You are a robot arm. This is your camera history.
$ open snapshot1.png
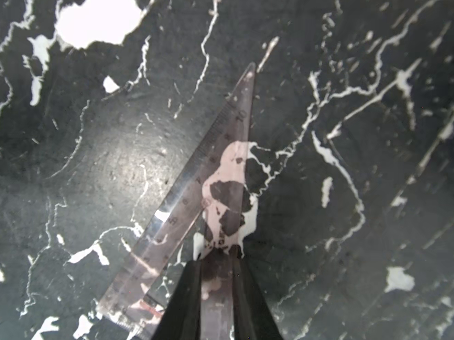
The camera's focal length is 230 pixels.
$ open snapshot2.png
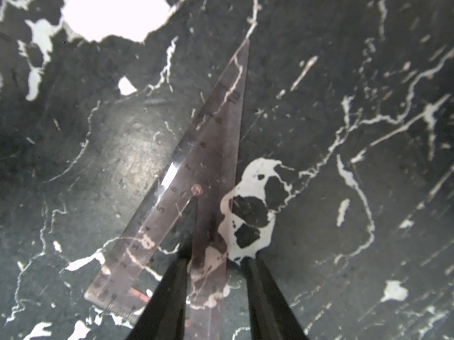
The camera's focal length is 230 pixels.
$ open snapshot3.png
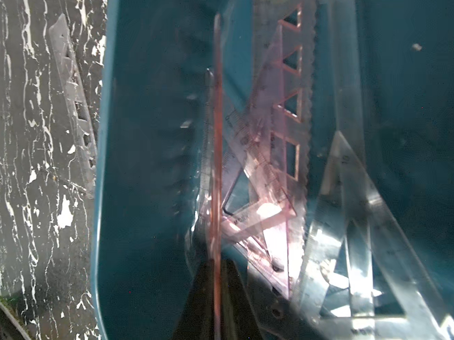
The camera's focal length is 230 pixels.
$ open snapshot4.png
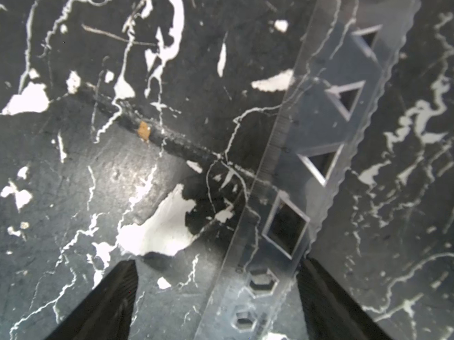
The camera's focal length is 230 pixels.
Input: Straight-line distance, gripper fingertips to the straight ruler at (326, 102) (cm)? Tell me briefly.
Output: About 7.5 cm straight-line.
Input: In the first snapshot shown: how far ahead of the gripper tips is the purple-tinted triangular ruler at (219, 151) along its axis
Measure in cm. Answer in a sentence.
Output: The purple-tinted triangular ruler at (219, 151) is 1.6 cm ahead.
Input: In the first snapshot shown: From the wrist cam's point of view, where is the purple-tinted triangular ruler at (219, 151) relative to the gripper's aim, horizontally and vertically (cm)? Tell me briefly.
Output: 0.0 cm left and 4.4 cm up in the gripper's frame.
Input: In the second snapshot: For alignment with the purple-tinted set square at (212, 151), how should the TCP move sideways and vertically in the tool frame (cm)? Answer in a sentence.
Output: Translate 0.3 cm left and 4.6 cm up.
